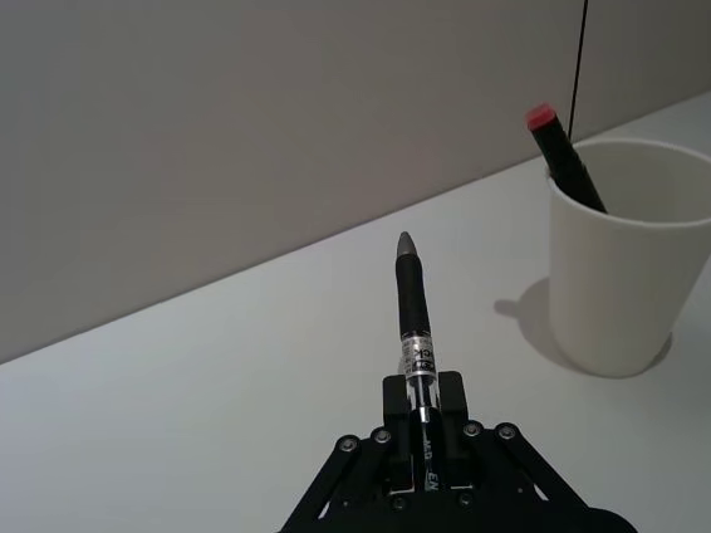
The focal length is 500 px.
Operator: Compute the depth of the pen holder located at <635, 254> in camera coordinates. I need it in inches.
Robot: 8.6
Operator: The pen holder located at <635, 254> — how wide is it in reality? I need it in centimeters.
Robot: 7.9
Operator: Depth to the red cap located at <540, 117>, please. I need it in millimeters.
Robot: 223
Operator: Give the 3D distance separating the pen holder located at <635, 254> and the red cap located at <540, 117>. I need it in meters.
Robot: 0.074
